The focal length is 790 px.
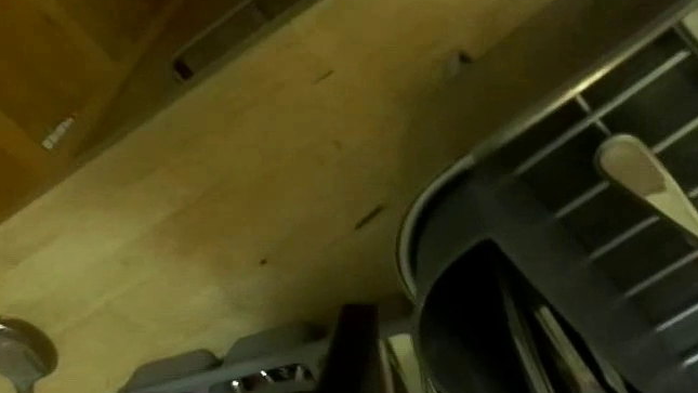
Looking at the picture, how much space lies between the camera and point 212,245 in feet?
1.450

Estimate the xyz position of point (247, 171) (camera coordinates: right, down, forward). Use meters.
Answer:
(-0.051, -0.012, 0.415)

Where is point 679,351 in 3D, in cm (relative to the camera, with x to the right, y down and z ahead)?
(17.2, 8.1, 39.6)

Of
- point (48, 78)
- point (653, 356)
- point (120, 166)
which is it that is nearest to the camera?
point (653, 356)

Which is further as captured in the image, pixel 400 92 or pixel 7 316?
pixel 7 316

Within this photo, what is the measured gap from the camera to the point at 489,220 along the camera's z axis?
0.251m

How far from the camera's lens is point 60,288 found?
0.465 m

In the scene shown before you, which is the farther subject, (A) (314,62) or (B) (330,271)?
(B) (330,271)

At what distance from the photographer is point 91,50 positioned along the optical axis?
1.389m

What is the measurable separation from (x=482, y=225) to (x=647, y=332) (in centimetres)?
16.2

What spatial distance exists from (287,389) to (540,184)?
0.651 feet

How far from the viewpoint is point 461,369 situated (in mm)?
281

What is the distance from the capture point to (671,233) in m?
0.357

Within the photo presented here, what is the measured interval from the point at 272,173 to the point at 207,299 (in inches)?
3.73

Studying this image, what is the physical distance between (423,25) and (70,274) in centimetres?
24.3

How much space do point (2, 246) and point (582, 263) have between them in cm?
30.9

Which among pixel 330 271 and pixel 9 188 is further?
pixel 9 188

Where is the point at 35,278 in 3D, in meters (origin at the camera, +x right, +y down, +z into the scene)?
(-0.173, 0.047, 0.463)

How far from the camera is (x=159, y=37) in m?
0.909

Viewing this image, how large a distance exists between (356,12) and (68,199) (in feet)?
0.604

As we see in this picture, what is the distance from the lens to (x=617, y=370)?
26.2 cm

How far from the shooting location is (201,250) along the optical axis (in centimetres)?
44.4

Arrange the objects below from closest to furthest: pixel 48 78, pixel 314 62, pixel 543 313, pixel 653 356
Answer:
pixel 543 313 < pixel 653 356 < pixel 314 62 < pixel 48 78
